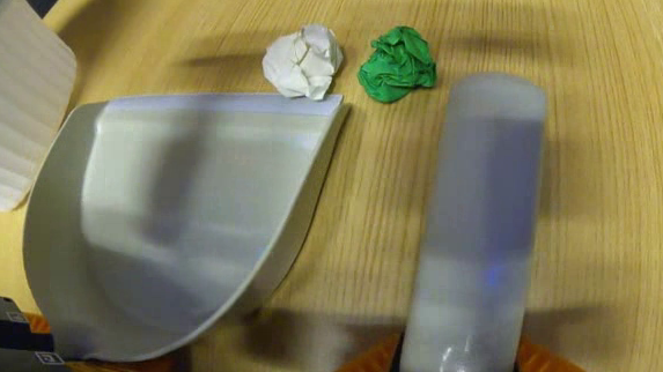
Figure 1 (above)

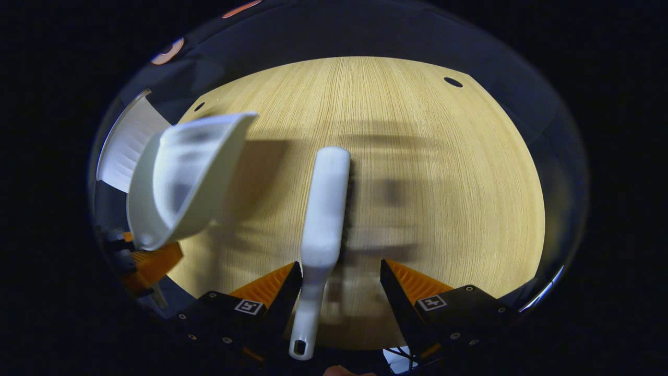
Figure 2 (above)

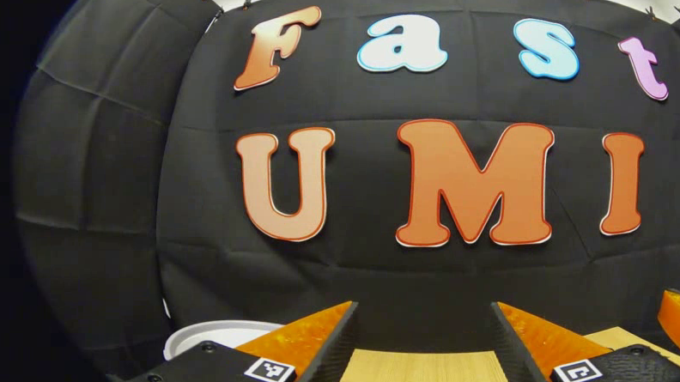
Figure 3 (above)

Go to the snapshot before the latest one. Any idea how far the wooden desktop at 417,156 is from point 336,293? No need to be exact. 21 cm
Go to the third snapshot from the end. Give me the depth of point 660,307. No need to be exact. 11 cm
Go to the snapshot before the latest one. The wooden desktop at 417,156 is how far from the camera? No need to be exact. 19 cm
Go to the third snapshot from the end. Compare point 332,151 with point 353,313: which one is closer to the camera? Point 353,313
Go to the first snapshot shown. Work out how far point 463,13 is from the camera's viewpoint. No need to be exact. 18 cm
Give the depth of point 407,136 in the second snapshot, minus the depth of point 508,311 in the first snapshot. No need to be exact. 10 cm
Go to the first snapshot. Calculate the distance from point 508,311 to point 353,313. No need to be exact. 7 cm
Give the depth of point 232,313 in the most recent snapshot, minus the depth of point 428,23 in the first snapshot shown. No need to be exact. 55 cm
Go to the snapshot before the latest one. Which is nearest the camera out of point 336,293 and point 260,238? Point 336,293
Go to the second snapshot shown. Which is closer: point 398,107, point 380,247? Point 380,247
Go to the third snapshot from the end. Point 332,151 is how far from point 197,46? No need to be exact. 15 cm
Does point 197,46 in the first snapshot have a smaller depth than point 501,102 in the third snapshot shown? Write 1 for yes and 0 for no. 1
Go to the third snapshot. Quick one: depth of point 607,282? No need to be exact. 45 cm
